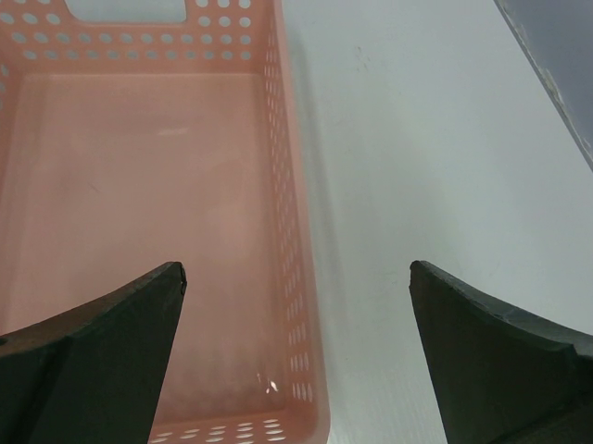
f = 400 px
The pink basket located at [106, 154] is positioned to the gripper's left.
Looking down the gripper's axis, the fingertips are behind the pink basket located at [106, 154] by 14.7 cm.
